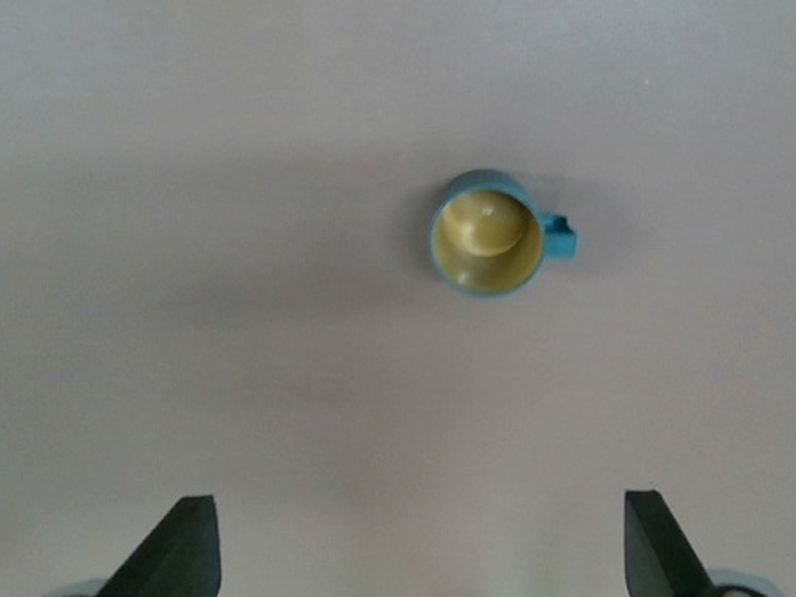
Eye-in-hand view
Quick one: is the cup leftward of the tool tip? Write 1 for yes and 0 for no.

0

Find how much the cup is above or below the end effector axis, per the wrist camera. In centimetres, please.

2.3 cm up

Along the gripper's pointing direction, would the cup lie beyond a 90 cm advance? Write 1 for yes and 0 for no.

0

